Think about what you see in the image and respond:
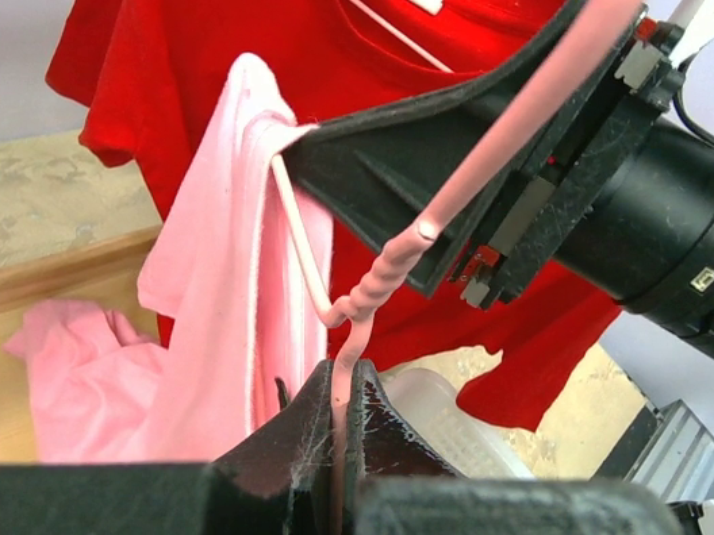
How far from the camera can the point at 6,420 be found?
0.439 m

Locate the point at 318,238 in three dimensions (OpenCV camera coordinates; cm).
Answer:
(-1.3, -1.0, 18.5)

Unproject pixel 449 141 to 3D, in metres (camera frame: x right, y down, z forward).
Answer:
(0.029, -0.040, 0.165)

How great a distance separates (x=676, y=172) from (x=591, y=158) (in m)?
0.032

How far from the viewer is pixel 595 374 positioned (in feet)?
2.443

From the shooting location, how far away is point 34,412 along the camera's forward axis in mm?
433

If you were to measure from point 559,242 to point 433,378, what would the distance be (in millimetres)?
371

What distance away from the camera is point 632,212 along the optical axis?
151 millimetres

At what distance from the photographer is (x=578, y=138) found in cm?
14.5

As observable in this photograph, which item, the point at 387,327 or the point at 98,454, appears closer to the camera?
the point at 98,454

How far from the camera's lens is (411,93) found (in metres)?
0.347

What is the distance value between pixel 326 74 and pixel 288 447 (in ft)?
1.061

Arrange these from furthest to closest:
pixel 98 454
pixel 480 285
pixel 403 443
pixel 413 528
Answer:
pixel 98 454 > pixel 480 285 > pixel 403 443 > pixel 413 528

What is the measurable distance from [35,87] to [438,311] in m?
0.490

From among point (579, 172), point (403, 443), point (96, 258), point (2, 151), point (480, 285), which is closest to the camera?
point (403, 443)

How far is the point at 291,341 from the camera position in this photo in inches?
6.92

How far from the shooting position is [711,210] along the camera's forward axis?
0.484 feet

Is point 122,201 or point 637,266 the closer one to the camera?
point 637,266

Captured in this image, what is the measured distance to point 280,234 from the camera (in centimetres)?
18.6

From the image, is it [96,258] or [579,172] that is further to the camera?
[96,258]

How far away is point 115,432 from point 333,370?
13.69 inches

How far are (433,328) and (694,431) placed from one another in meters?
0.530

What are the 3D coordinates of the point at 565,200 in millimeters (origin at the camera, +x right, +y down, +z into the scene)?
(59, -19, 146)
